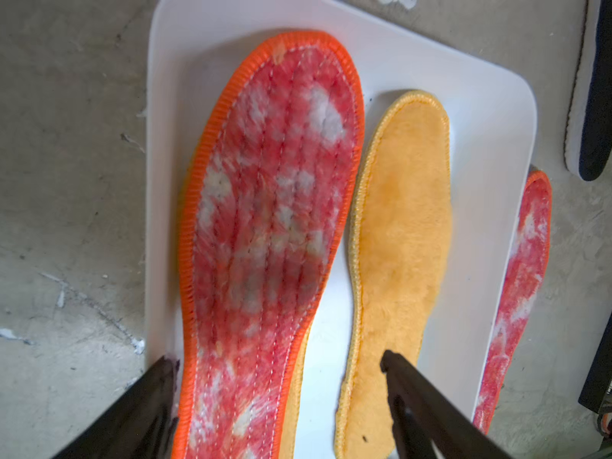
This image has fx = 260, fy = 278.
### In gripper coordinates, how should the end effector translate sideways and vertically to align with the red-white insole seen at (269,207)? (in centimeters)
left by 0.7 centimeters and up by 4.4 centimeters

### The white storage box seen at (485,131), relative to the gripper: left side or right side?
right

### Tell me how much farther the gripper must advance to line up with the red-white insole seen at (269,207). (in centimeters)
4.1 centimeters

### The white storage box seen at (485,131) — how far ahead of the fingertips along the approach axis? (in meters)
0.099 meters

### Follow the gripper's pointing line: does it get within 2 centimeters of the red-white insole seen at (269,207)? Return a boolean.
false

